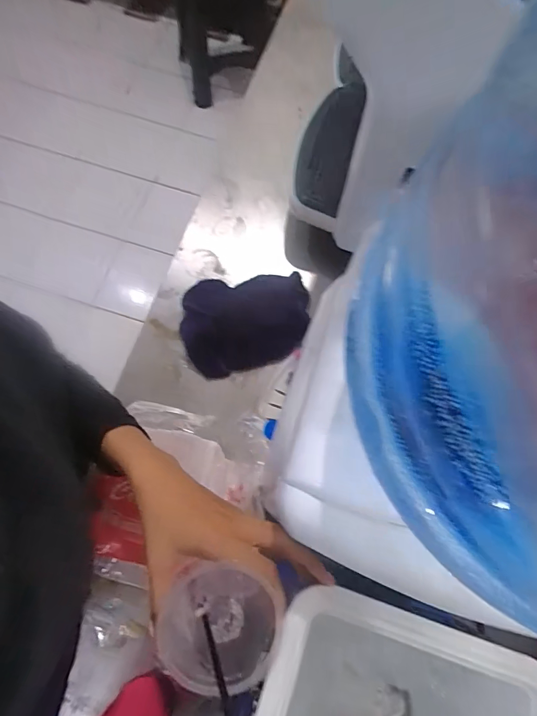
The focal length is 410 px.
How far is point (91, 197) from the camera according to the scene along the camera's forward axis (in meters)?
1.903

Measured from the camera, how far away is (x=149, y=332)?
0.655 m

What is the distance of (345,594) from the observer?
323 millimetres

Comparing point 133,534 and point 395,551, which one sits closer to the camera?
point 395,551

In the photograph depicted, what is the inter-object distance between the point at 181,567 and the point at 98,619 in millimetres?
310

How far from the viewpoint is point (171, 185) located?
176.9 cm

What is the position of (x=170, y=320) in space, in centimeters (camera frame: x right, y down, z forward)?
(-15.6, -5.9, 64.8)

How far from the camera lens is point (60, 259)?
218.9cm

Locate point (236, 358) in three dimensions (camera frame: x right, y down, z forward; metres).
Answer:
(-0.049, 0.001, 0.638)

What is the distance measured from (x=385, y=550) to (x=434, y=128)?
0.402 m

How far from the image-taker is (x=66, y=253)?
2164 millimetres

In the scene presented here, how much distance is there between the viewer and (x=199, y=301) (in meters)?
0.642

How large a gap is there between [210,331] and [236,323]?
42mm

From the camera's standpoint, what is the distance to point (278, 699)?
1.010ft

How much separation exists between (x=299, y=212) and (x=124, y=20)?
2.121 metres

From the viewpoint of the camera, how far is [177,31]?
1888 millimetres

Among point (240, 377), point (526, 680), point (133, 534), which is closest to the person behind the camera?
point (526, 680)

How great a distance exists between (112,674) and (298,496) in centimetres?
43.3

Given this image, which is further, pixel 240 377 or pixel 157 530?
pixel 240 377

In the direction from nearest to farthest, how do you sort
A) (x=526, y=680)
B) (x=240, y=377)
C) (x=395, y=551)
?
(x=395, y=551)
(x=526, y=680)
(x=240, y=377)

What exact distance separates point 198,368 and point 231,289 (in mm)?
138

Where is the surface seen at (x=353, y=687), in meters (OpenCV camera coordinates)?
(0.071, 0.274, 0.339)
